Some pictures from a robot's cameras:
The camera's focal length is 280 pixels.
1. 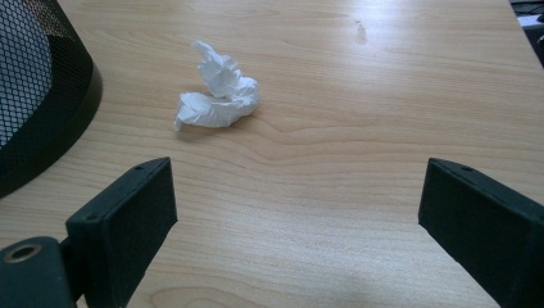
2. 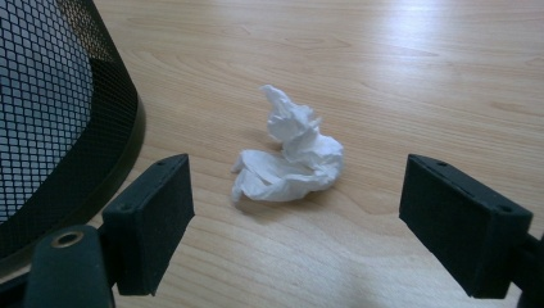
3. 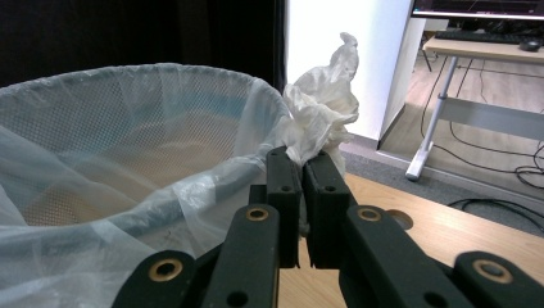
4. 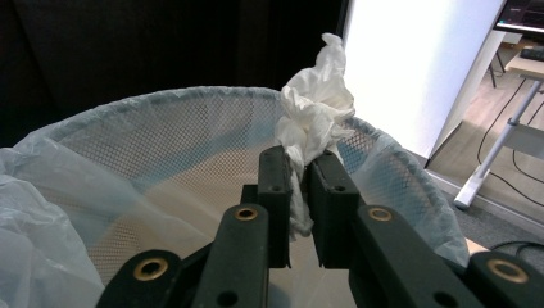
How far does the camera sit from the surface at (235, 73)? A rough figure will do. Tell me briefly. It's 151 centimetres away.
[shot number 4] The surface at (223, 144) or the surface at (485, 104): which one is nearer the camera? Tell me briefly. Going with the surface at (223, 144).
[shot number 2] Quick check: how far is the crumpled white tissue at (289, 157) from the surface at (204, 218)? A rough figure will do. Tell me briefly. 6 centimetres or so.
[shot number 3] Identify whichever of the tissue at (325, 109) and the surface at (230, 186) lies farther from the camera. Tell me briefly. The surface at (230, 186), by depth.
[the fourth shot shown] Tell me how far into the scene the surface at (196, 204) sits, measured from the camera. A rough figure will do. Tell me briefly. It's 28 centimetres away.
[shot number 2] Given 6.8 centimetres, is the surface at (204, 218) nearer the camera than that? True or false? false
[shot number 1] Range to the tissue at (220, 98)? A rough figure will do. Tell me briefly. Roughly 20 centimetres.
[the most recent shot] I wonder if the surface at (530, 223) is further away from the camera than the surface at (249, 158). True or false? true
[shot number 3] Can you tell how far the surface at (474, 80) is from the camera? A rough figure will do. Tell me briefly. The depth is 193 centimetres.
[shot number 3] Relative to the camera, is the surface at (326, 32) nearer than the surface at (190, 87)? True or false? false
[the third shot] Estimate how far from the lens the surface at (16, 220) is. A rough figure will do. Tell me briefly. Somewhere near 19 centimetres.
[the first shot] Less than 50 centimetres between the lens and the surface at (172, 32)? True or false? true
